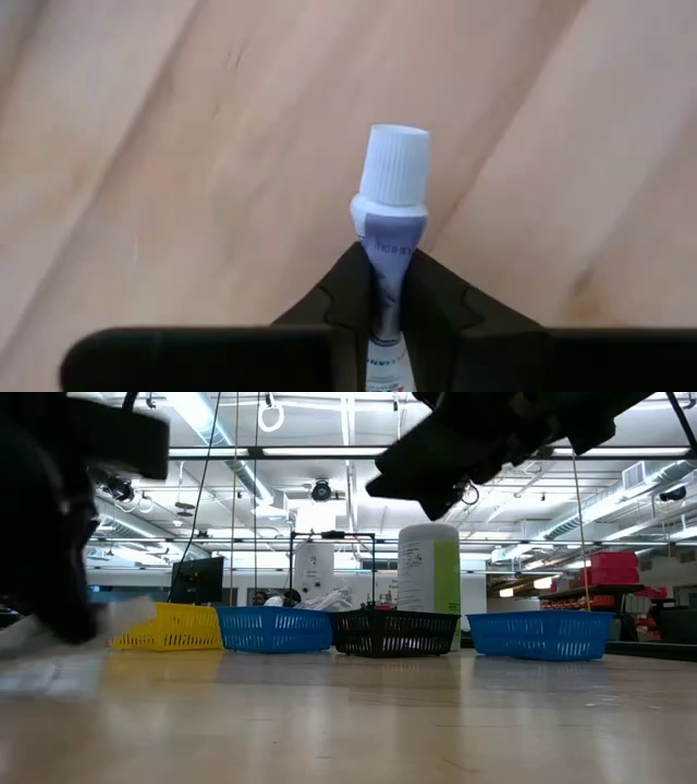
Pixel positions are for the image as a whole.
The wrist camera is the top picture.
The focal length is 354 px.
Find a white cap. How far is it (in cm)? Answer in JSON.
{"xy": [394, 164], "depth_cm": 8.5}
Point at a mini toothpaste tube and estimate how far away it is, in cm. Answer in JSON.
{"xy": [388, 242], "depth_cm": 8.6}
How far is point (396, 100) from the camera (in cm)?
12.8
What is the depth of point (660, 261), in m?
0.113
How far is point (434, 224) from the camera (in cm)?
12.6
